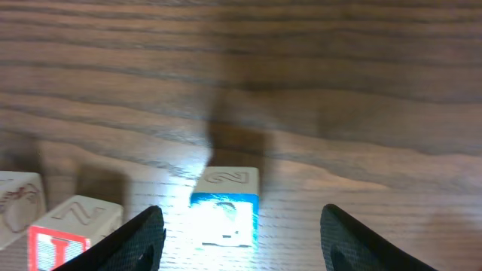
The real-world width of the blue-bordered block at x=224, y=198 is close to 0.029m.
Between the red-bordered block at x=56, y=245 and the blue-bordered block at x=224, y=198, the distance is 0.087m.
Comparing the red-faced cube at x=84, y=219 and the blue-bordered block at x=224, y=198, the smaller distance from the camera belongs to the blue-bordered block.
